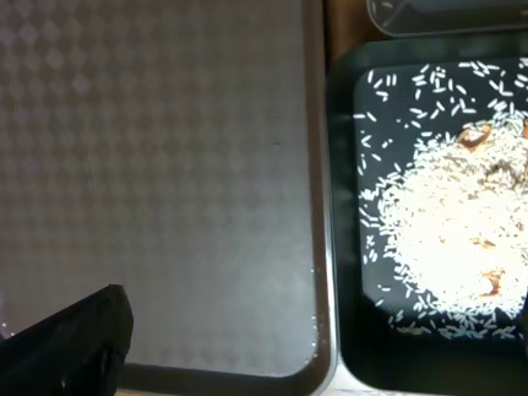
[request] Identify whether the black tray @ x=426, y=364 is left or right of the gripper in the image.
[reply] Right
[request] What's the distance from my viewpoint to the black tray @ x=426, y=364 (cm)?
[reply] 24.2 cm
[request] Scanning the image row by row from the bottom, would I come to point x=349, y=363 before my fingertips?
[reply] Yes
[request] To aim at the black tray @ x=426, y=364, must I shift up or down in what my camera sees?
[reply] Down
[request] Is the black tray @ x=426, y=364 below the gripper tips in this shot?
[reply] Yes
